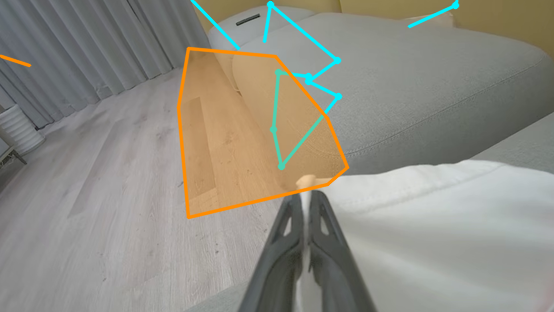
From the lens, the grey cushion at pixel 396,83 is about 21.4 in away.
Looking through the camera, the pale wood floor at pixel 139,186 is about 53.6 in away.
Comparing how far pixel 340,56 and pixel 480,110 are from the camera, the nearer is pixel 480,110.
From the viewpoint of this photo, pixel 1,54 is 113.6 in away.
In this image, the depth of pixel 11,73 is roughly 117.1 in.
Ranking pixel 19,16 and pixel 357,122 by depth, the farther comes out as pixel 19,16.
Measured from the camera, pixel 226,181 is 44.8 in away.
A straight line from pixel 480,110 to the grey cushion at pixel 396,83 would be 6.3 in long.
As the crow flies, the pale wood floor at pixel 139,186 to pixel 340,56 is 43.3 in.
